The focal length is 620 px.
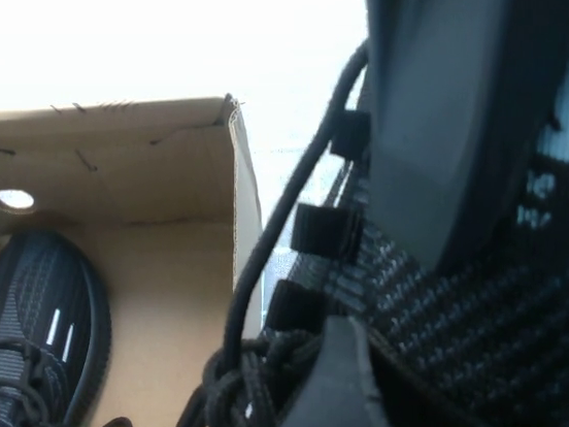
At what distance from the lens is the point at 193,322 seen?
41.4 centimetres

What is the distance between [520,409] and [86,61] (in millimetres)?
544

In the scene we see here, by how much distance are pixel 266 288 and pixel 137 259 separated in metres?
0.095

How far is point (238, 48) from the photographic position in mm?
556

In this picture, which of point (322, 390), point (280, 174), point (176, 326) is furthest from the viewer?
point (280, 174)

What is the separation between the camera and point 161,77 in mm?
549

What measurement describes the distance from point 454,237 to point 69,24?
584 millimetres

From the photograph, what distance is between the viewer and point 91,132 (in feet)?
1.241

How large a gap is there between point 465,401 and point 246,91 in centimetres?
45.7

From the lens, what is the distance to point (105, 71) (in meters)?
0.559

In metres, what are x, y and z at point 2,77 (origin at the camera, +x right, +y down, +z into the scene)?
(-0.252, -0.121, 0.568)

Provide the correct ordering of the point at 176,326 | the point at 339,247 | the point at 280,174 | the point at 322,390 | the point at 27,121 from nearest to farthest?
1. the point at 322,390
2. the point at 339,247
3. the point at 27,121
4. the point at 176,326
5. the point at 280,174

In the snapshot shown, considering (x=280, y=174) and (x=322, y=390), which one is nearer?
(x=322, y=390)

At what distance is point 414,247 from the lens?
0.304 feet

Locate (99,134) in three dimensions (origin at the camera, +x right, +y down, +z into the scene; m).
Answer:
(-0.111, -0.047, 0.380)

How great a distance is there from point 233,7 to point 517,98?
21.28 inches

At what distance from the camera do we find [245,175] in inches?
14.95

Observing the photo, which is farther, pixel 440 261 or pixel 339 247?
pixel 339 247

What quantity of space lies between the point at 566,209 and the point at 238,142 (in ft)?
0.917

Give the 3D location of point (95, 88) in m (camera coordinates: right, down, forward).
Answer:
(-0.164, -0.109, 0.550)

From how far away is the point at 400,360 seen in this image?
100 mm

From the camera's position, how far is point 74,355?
372 mm

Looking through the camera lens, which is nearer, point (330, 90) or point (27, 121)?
point (27, 121)
